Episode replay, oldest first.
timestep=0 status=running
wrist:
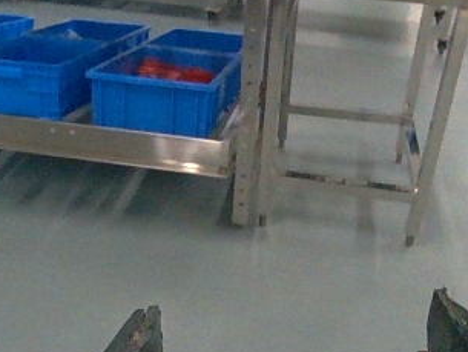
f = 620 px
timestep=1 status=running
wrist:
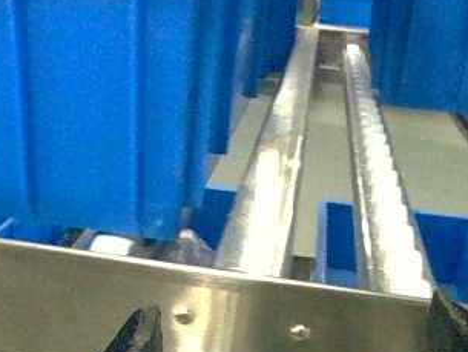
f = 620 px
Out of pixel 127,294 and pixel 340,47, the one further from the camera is pixel 340,47.
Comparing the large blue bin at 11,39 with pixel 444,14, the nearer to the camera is the large blue bin at 11,39.
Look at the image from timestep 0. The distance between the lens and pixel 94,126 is 1.72 metres.
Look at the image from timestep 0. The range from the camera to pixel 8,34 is 2.33 metres.
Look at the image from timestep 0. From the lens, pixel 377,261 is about 1.85 metres away.
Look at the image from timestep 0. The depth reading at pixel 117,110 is 1.71 metres.
